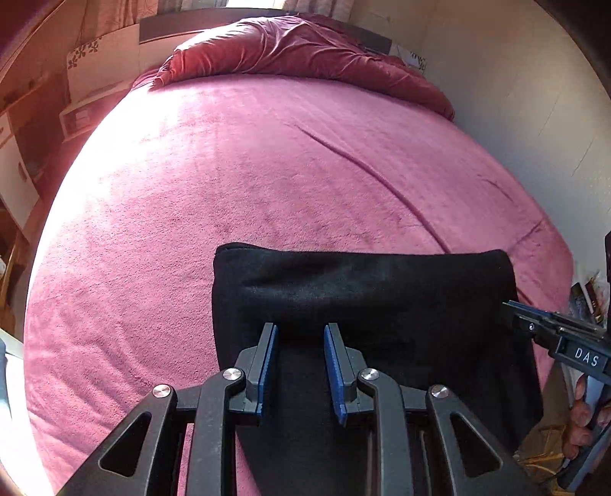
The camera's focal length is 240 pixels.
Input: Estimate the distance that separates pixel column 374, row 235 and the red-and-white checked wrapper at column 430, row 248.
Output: not in view
